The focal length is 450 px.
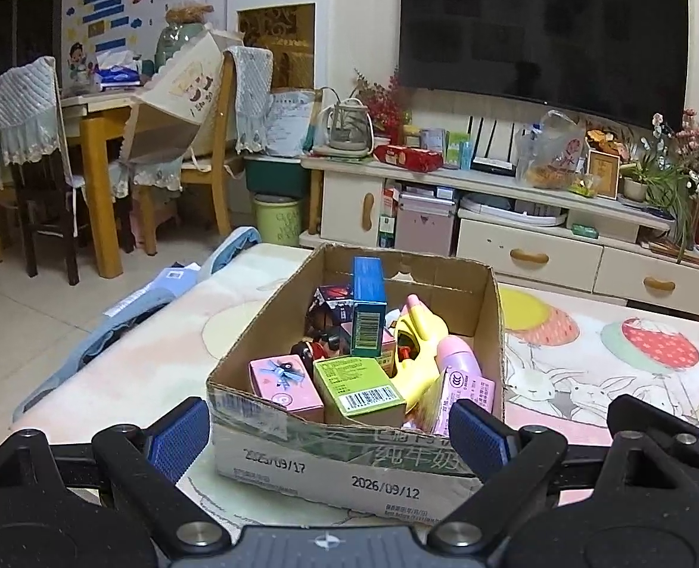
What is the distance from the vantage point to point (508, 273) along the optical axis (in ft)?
4.903

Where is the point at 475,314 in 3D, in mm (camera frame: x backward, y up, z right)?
(-500, -35, 145)

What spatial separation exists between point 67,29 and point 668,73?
126.22 inches

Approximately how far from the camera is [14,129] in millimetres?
1170

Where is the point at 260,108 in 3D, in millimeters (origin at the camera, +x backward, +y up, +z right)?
(-1676, 707, -353)

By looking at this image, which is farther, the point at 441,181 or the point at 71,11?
the point at 71,11

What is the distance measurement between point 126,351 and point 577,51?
169.6 centimetres

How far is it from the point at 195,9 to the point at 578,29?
5.244ft

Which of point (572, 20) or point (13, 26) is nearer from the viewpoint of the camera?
point (572, 20)

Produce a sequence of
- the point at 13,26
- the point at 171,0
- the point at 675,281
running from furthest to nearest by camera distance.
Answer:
1. the point at 13,26
2. the point at 171,0
3. the point at 675,281

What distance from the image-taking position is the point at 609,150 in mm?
1432

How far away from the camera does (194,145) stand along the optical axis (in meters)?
1.570

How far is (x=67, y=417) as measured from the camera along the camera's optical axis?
362 mm

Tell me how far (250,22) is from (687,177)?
6.282 feet

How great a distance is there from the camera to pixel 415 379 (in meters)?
0.353

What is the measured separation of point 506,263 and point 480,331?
1.104 meters

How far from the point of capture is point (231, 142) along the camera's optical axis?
1592 millimetres

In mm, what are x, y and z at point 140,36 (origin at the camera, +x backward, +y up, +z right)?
(-1946, 1349, -1107)

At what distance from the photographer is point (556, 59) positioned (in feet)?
4.545

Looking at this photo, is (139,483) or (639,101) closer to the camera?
(139,483)

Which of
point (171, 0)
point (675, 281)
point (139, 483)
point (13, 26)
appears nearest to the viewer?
point (139, 483)

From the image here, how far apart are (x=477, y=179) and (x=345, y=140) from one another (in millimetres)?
526

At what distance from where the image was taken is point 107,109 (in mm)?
1352
